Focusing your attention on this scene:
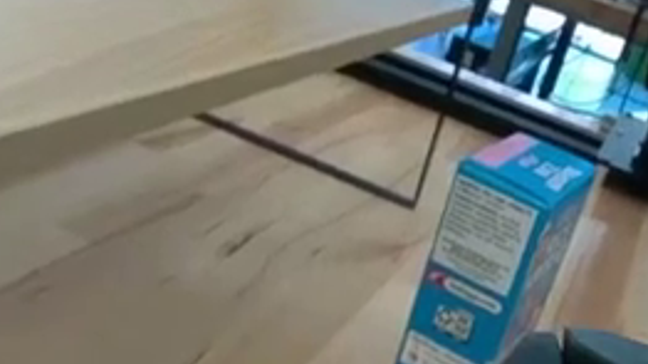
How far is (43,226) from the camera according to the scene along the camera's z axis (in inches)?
17.61

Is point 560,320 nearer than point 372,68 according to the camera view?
Yes

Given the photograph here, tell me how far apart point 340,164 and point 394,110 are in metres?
0.16

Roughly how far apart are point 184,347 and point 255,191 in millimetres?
174

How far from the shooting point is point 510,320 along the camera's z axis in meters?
0.32

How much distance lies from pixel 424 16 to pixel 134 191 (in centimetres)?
20.2

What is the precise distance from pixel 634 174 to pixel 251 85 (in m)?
0.51

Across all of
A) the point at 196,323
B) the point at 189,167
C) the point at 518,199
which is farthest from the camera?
the point at 189,167

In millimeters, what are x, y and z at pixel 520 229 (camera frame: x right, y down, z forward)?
(78, 19, 311)

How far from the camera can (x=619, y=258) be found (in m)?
0.57

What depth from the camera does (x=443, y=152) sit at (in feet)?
2.24

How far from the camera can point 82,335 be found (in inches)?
14.66

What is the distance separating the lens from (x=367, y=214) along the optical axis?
0.54m

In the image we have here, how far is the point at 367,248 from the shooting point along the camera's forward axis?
498mm

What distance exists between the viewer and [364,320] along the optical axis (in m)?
0.42

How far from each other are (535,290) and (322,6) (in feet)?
0.54

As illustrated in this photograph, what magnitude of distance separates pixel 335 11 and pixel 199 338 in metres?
0.16

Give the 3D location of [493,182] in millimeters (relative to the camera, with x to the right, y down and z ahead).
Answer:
(68, 0, 316)

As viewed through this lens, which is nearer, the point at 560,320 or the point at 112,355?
the point at 112,355

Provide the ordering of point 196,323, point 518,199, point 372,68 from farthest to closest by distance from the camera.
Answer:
point 372,68, point 196,323, point 518,199

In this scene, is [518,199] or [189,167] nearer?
[518,199]

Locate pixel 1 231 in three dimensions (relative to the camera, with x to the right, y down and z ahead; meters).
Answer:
(-0.157, 0.026, 0.435)

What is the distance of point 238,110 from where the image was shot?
26.09 inches
